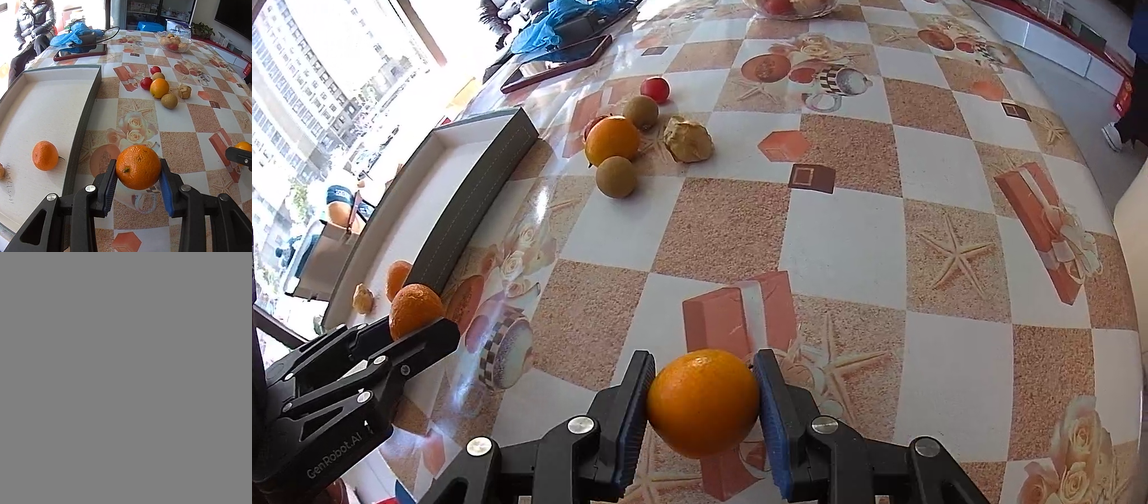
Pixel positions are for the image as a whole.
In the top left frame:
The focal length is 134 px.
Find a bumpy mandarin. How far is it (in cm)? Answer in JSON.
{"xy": [138, 167], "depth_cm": 9.5}
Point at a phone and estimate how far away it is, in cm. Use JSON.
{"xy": [80, 52], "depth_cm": 31.3}
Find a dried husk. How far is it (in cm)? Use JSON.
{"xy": [184, 91], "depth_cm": 22.8}
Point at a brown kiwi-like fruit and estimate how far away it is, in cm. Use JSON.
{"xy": [169, 101], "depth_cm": 20.9}
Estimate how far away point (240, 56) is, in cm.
167.3
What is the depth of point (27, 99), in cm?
20.1
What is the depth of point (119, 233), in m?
0.114
